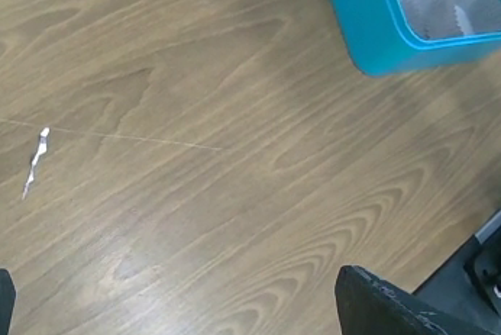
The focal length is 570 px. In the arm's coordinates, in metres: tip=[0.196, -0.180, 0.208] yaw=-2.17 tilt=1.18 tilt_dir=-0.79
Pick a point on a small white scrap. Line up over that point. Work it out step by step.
Small white scrap: at (36, 164)
Going straight down, the gripper lands at: (33, 326)
Gap right in the picture ≈ -0.004 m
Gap up in the picture ≈ 0.099 m
Picture right, in the arm's axes = (cos(yaw), sin(yaw)) = (cos(-2.17), sin(-2.17)) = (-0.564, -0.826)
Picture up, in the arm's axes = (-sin(yaw), cos(yaw)) = (0.826, -0.564)
Move = gap right · picture right + gap up · picture up = -0.004 · (-0.564, -0.826) + 0.099 · (0.826, -0.564) = (0.084, -0.053) m
New position = tip + move = (0.196, -0.180) + (0.084, -0.053) = (0.280, -0.233) m
Distance to move = √(0.084² + (-0.053)²) = 0.099 m
Already lined up (within 0.02 m)? 0.099 ≥ 0.02, so no
